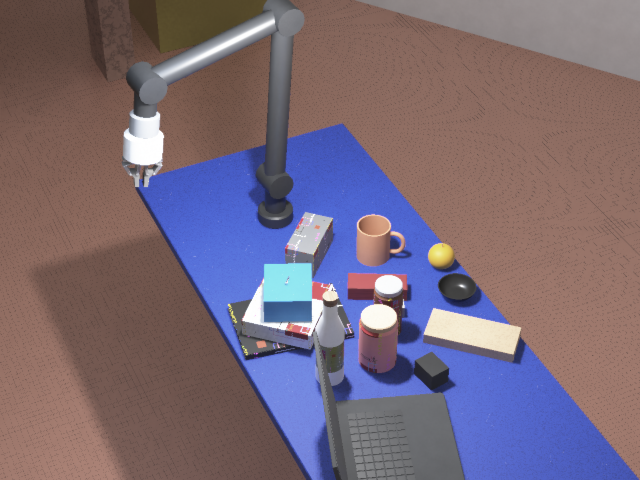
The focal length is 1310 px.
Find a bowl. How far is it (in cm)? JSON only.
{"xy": [457, 287], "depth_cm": 297.0}
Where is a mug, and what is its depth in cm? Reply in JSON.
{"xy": [375, 240], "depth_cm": 297.9}
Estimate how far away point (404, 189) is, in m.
4.542
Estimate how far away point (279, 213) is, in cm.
312.3
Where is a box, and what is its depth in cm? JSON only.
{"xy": [472, 335], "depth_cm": 282.1}
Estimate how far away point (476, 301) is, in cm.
294.1
